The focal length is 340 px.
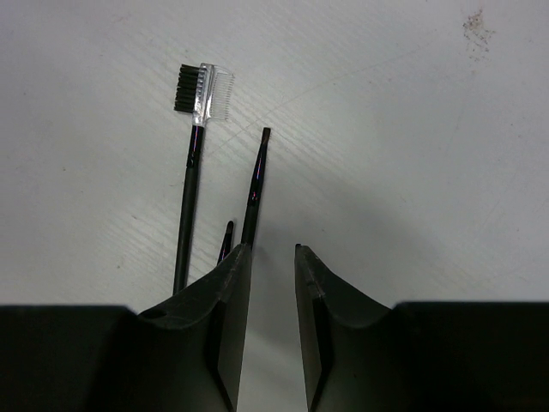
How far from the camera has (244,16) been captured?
15.6 cm

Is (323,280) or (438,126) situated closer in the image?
(323,280)

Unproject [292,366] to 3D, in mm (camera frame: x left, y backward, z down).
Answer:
(-11, -171, 82)

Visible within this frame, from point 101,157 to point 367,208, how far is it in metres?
0.130

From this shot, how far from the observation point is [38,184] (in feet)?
0.530

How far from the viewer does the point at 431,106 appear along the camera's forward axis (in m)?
0.160

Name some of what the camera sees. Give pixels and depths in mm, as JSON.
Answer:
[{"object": "thin flat-tipped brush", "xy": [256, 184], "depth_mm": 160}, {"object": "comb-and-bristle brush", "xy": [191, 171], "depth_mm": 159}]

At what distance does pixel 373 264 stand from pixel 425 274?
27mm

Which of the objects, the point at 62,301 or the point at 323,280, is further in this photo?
the point at 62,301

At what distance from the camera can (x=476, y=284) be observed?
0.168 metres

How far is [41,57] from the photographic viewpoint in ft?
0.514

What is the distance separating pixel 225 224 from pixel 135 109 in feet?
0.227

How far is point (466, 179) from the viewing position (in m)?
0.163

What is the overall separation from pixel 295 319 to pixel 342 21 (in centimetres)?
14.5

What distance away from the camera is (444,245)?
16.6 cm

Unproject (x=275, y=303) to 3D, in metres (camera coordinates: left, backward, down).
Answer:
(-0.002, -0.168, 0.049)

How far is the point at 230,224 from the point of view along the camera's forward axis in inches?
6.39
